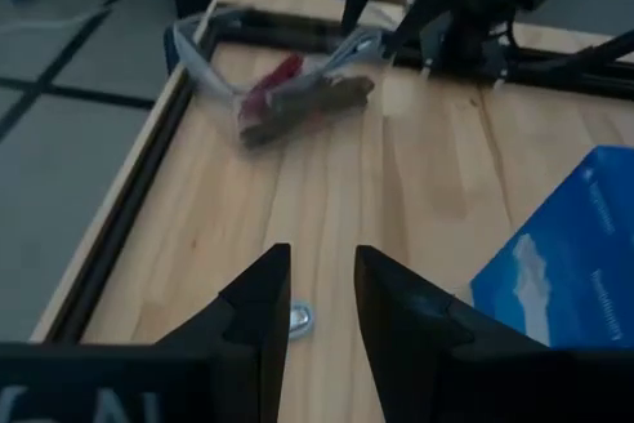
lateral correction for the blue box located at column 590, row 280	right
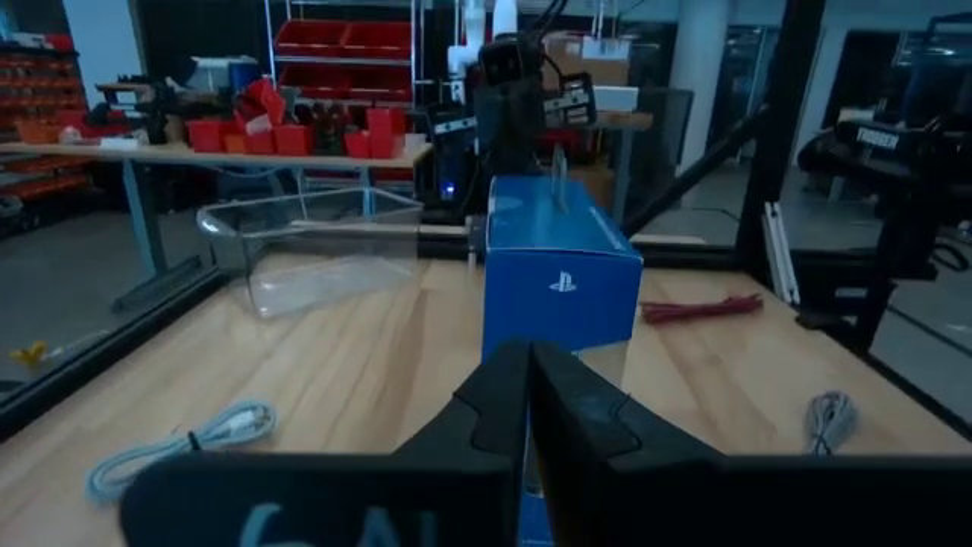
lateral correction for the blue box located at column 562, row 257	right
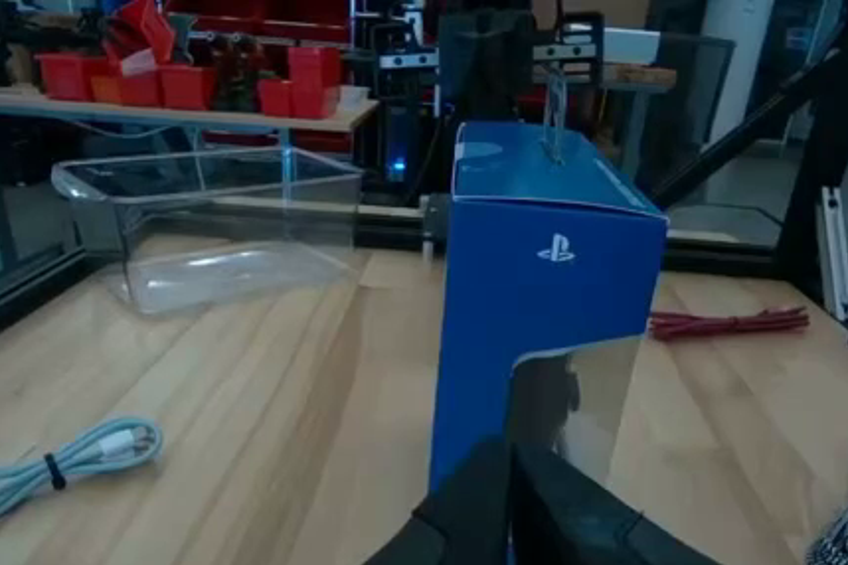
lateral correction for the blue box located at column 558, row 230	right
